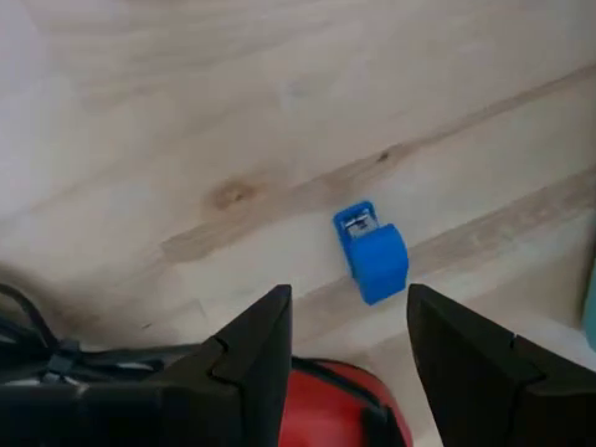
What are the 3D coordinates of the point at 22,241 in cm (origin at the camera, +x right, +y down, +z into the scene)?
(-8.7, 0.6, 12.9)

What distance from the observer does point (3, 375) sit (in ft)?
0.416

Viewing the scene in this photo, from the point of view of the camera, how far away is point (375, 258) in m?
0.142

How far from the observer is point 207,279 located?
153 mm

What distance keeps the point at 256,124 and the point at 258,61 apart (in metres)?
0.019

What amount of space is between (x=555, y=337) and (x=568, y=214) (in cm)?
8.7

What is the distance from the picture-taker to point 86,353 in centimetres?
13.9

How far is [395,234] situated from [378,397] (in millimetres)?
72

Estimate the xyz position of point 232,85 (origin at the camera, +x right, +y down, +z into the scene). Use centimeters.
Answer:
(-2.0, -4.2, 12.3)

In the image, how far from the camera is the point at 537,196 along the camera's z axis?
0.579 feet

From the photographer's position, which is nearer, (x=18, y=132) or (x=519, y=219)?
(x=18, y=132)

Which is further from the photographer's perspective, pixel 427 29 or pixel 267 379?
pixel 427 29

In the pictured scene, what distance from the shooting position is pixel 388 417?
0.162 meters

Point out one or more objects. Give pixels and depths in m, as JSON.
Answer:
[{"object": "small blue stapler remover", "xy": [370, 253], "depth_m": 0.142}]

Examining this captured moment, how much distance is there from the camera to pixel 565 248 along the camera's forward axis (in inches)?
7.73

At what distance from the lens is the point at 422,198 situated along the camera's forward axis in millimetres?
161

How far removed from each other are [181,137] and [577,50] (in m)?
0.149
